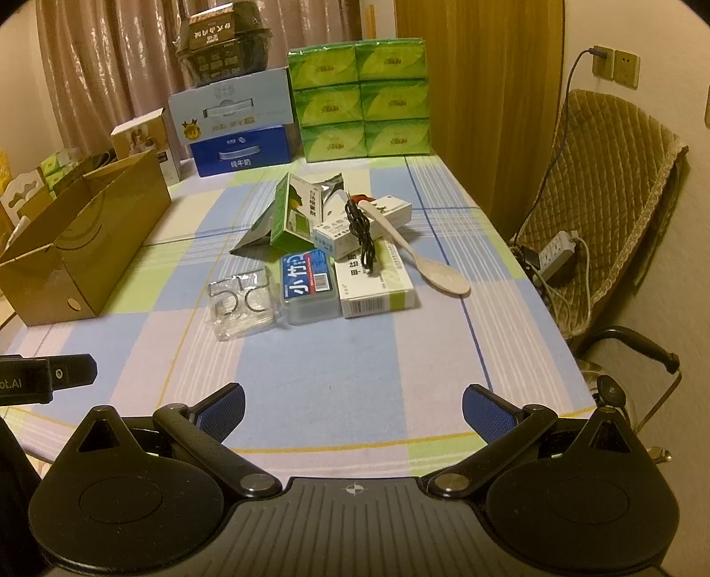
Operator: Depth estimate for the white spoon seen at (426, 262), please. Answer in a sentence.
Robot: Seen from the camera, the white spoon seen at (426, 262) lies at a depth of 361 millimetres.
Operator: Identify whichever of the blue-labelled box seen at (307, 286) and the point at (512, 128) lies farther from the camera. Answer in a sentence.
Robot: Checking the blue-labelled box seen at (307, 286) against the point at (512, 128), the farther from the camera turns out to be the point at (512, 128).
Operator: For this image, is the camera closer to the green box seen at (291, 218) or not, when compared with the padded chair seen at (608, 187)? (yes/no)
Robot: yes
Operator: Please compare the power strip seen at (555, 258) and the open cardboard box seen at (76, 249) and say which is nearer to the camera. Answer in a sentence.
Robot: Measured from the camera, the closer of the power strip seen at (555, 258) and the open cardboard box seen at (76, 249) is the open cardboard box.
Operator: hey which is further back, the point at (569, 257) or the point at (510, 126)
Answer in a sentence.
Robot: Of the point at (569, 257) and the point at (510, 126), the camera is farther from the point at (510, 126).
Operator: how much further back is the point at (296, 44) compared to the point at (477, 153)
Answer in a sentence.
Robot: The offset in depth of the point at (296, 44) relative to the point at (477, 153) is 335 millimetres.
